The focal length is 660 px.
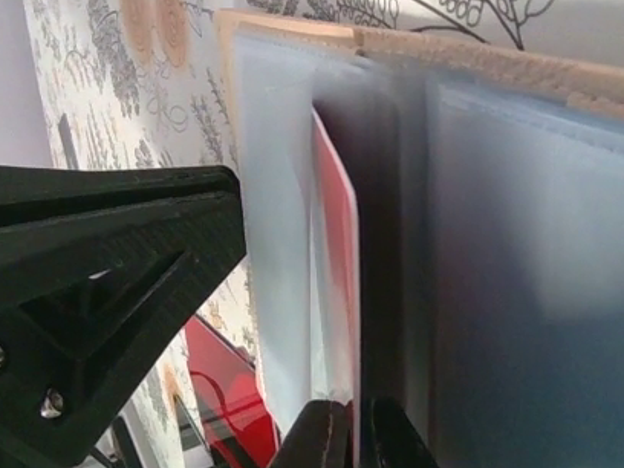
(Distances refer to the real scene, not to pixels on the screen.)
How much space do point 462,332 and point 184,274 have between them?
78mm

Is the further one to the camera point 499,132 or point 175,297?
point 175,297

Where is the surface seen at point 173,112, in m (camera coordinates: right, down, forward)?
(-0.045, -0.040, 0.214)

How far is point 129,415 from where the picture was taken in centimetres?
52.3

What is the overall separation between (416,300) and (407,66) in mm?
38

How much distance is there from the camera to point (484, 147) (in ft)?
0.281

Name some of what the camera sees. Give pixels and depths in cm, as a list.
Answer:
- red credit card (335, 222): 11.5 cm

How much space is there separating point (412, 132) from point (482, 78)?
0.017 metres

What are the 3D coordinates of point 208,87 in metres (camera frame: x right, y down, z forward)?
(-0.028, -0.040, 0.178)

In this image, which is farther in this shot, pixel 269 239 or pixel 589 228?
pixel 269 239

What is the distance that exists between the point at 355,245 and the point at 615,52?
0.168ft

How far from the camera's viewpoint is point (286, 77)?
4.99 inches

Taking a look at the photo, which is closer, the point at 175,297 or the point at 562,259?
the point at 562,259

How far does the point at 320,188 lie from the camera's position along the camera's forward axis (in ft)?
0.401

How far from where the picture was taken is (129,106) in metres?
0.271

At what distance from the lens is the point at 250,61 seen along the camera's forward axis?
138mm

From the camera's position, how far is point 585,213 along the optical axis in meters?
0.074

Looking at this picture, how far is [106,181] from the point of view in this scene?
158 millimetres
